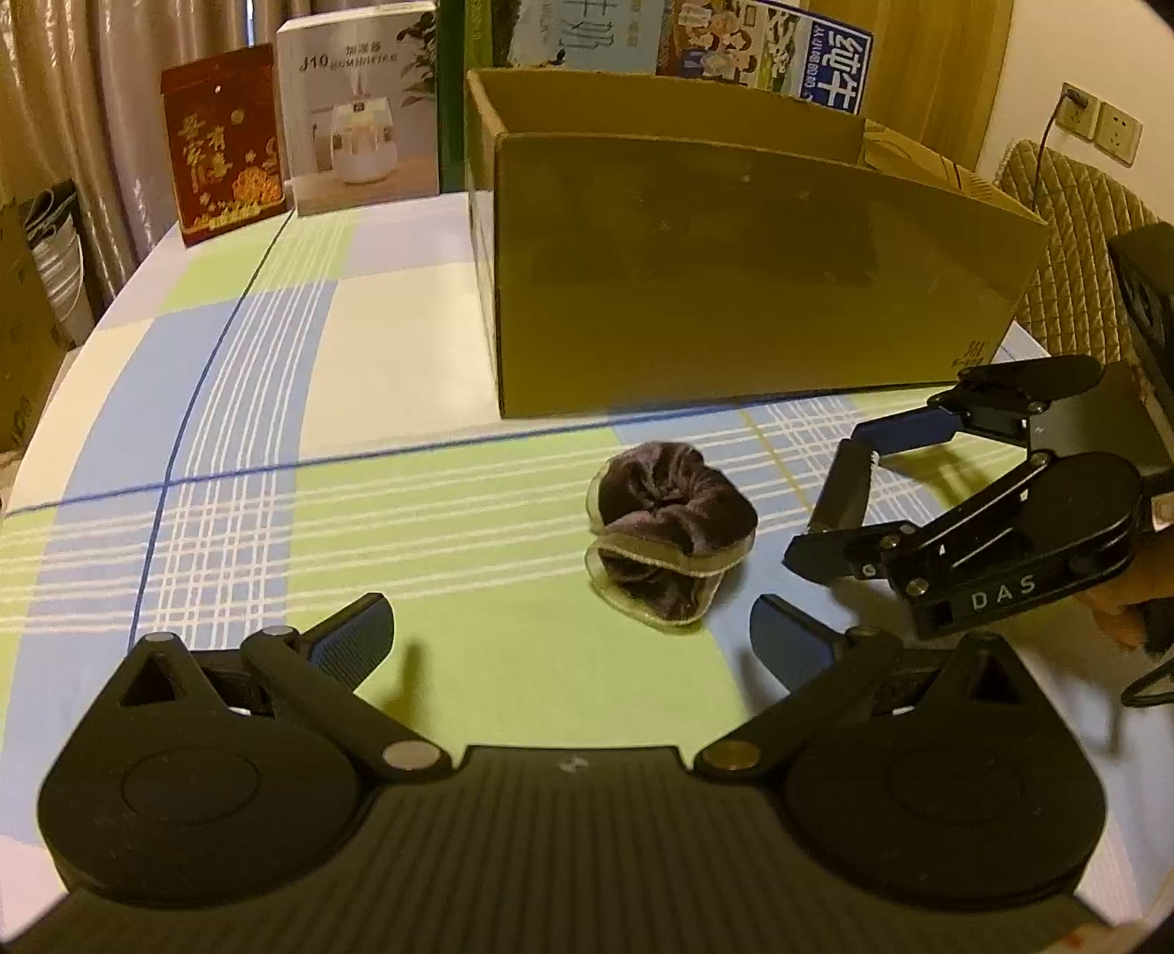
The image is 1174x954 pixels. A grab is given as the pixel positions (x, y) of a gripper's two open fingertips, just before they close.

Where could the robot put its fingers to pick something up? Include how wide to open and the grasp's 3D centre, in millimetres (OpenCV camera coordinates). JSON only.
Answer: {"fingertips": [[553, 509], [763, 582]], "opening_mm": 83, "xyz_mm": [31, 29, 197]}

